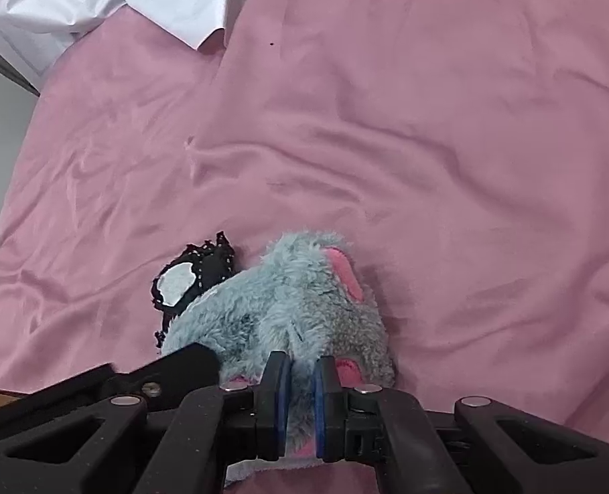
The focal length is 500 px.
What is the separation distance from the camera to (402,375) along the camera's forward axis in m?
0.186

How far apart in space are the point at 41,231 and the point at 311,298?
385 mm

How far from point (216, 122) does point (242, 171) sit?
0.159 ft

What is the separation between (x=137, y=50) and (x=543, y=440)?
1.561 feet

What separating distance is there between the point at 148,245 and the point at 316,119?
14.3 centimetres

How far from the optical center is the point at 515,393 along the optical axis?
14.9 centimetres

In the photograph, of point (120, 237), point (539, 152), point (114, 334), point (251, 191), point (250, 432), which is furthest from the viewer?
point (120, 237)

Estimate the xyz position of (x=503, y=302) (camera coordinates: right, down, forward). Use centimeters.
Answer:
(7.4, 2.1, 17.6)

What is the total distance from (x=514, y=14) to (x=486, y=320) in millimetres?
161

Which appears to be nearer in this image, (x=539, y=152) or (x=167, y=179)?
(x=539, y=152)

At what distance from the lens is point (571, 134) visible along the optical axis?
187mm

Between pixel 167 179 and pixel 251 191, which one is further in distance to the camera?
pixel 167 179

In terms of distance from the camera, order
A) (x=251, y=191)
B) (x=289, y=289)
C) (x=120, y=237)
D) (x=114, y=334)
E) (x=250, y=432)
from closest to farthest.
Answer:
1. (x=250, y=432)
2. (x=289, y=289)
3. (x=251, y=191)
4. (x=114, y=334)
5. (x=120, y=237)

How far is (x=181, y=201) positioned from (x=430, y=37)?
0.185 m

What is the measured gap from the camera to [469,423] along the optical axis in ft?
0.266

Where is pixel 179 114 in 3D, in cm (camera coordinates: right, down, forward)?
(-9.4, -10.0, 36.2)

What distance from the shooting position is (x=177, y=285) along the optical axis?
0.264m

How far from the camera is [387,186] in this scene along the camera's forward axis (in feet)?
0.750

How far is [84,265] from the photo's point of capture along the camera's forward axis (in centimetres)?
37.0

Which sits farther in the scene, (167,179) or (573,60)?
(167,179)

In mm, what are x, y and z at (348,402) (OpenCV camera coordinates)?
(9, 33, 104)

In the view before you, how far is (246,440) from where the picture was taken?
0.302 feet

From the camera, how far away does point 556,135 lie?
0.191m
